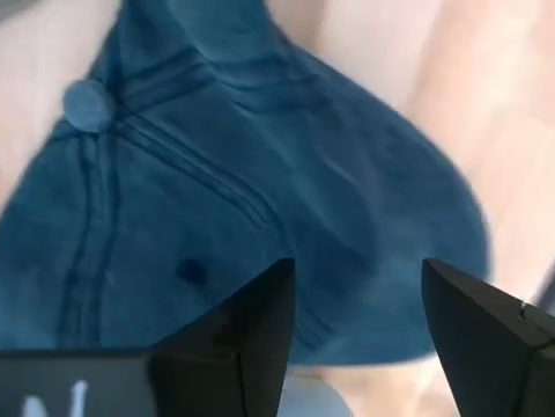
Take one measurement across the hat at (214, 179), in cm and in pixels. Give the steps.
True size ~ 18.8 cm
Edges: (26, 171), (470, 190)
Size in pixels = sqrt((470 - 26)**2 + (190 - 171)**2) = 444 px
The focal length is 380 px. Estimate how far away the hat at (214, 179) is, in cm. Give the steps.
Depth = focal length * true size / size in pixels = 380 * 18.8 / 444 = 16.1 cm
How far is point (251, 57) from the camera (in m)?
0.14
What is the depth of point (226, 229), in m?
0.16
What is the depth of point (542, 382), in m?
0.06
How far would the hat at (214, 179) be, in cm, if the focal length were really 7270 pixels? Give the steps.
Depth = focal length * true size / size in pixels = 7270 * 18.8 / 444 = 307.8 cm
